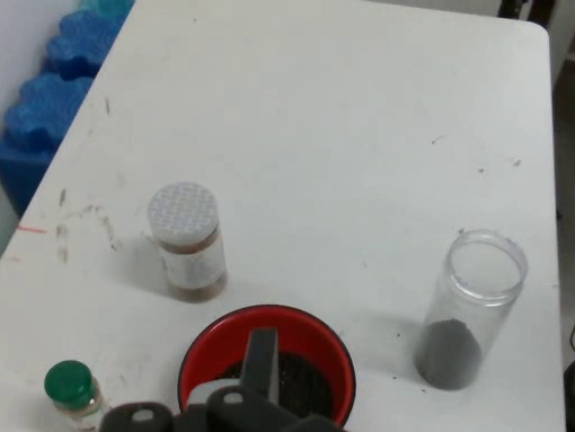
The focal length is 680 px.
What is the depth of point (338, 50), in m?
0.952
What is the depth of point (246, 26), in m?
0.975
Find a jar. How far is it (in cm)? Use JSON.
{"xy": [72, 389], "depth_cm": 55.0}
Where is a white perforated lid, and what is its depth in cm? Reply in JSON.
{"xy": [183, 209], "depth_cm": 63.8}
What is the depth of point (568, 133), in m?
1.615
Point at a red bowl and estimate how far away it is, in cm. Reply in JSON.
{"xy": [306, 335], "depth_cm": 65.0}
